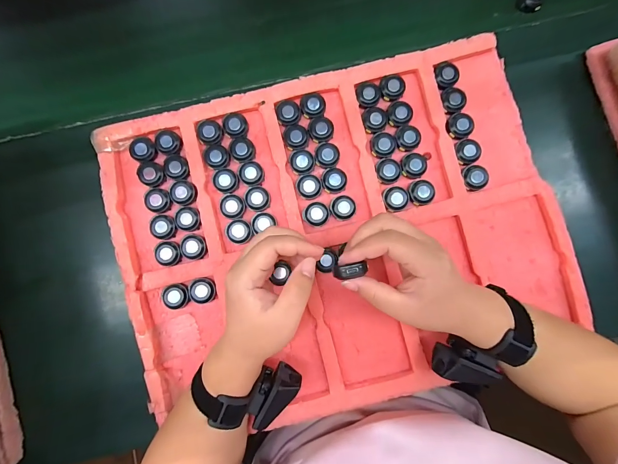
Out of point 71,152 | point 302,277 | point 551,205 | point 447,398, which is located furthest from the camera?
point 71,152

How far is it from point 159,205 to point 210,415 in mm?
228

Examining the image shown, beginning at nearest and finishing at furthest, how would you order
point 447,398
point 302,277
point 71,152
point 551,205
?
point 302,277, point 551,205, point 447,398, point 71,152

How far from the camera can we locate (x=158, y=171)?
34.6 centimetres

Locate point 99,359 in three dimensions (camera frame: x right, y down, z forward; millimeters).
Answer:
(-315, 191, 441)

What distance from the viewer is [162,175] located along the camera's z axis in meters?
0.348

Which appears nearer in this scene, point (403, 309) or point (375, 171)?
point (403, 309)

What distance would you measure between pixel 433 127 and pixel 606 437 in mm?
356

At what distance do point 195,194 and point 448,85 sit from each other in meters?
0.327

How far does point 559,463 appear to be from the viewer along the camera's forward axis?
0.720ft

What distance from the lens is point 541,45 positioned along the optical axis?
393 mm

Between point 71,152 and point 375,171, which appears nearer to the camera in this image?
point 375,171

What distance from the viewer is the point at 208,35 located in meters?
0.431

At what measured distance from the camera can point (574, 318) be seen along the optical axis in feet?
1.111

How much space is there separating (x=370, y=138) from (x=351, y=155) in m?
0.029

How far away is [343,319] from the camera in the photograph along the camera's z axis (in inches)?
13.68

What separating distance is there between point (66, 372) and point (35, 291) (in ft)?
0.394

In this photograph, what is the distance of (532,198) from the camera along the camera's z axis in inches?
13.67

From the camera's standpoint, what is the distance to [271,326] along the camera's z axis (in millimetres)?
223

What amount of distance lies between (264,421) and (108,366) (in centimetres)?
30.2

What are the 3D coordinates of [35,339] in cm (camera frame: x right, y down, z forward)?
(-35.8, 14.0, 38.5)

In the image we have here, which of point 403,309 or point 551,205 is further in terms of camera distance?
point 551,205

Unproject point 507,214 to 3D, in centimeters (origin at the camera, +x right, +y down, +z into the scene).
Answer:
(23.7, -2.1, 35.1)
